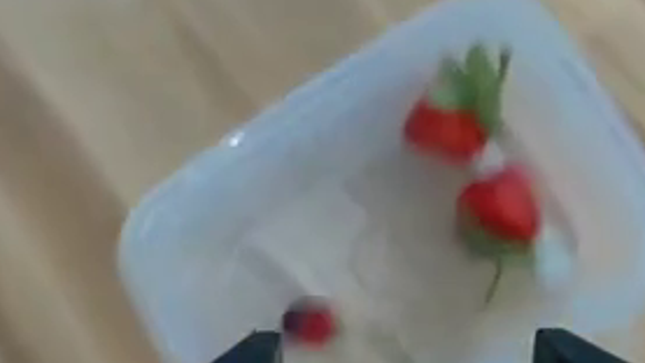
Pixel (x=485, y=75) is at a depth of 12.1 inches.
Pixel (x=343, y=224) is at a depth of 12.1 inches.
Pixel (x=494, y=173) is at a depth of 11.6 inches.
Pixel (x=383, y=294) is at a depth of 11.8 inches.
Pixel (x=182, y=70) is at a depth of 13.0 inches.
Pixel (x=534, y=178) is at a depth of 11.7 inches.
